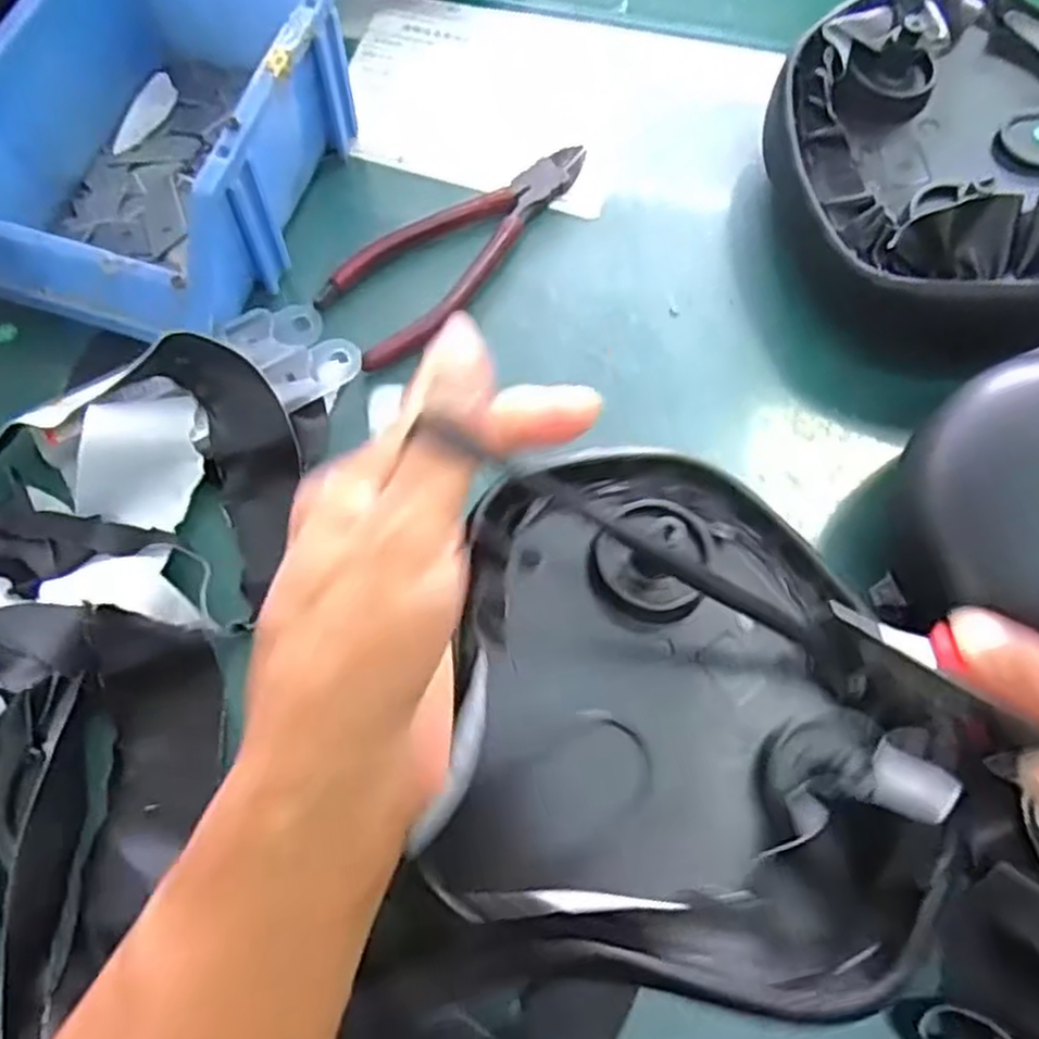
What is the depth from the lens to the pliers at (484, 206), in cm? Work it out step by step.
Edges: (582, 146), (364, 371)
Actual size across the line of sight ≈ 14.7 cm
Size in pixels = √((582 − 364)² + (371 − 146)²) = 313 px
Focal length ≈ 830 px
Depth = focal length × actual size / size in pixels = 830 × 14.7 / 313 = 39.0 cm
